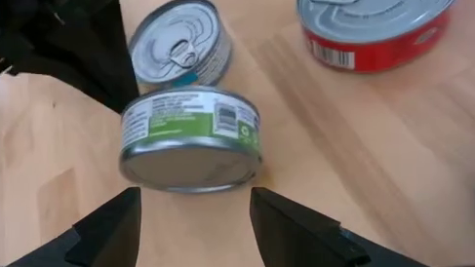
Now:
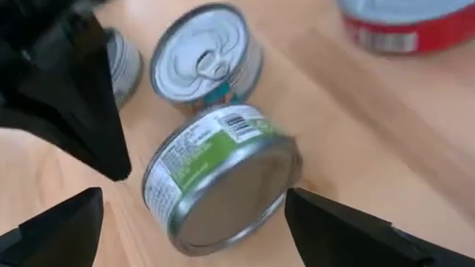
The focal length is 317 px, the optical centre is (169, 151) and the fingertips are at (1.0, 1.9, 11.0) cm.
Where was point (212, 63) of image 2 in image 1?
[184, 52]
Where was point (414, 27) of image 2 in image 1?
[354, 48]
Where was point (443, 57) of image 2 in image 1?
[375, 78]
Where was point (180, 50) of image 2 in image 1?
[159, 35]
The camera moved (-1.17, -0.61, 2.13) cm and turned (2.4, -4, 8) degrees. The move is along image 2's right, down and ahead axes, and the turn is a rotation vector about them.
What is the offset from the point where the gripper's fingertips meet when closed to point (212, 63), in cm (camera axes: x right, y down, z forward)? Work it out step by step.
Match in image 1: (184, 52)
Lens distortion: small
With the camera's turn undone = (184, 52) rotated by (-2.4, 4, -8) degrees = (193, 63)
Parallax in x = 193 - 212 = -19 px
Pixels from centre = 193 - 169 = 24 px
Depth = (focal length × move right - pixels from centre × move ahead) / parallax = (317 × (-1.17) - 24 × 2.13) / (-19) = (-370.89 - 51.12) / (-19) = -422.01 / (-19) = 22.2 cm
Right of the camera = (x - centre x) × depth / focal length = (212 - 169) × 22.2 / 317 = 3.0 cm
Down from the camera = (y - centre y) × depth / focal length = (63 - 151) × 22.2 / 317 = -6.2 cm
From the fingertips = (right, down, depth) - fingertips = (3.0, -6.2, 22.2) - (1.0, 1.9, 11.0) = (2.0, -8.1, 11.2) cm
Would closing now pinch that exact spot? no
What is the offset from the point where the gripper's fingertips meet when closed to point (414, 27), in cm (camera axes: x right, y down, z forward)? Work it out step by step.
Match in image 1: (354, 48)
Lens distortion: small
With the camera's turn undone = (354, 48) rotated by (-2.4, 4, -8) degrees = (366, 32)
Parallax in x = 366 - 414 = -48 px
Pixels from centre = 366 - 169 = 197 px
Depth = (focal length × move right - pixels from centre × move ahead) / parallax = (317 × (-1.17) - 197 × 2.13) / (-48) = (-370.89 - 419.61) / (-48) = -790.5 / (-48) = 16.5 cm
Right of the camera ≈ 12.9 cm
Down from the camera ≈ -6.5 cm
From the fingertips = (right, down, depth) - fingertips = (12.9, -6.5, 16.5) - (1.0, 1.9, 11.0) = (11.9, -8.4, 5.5) cm
Would closing now pinch that exact spot? no
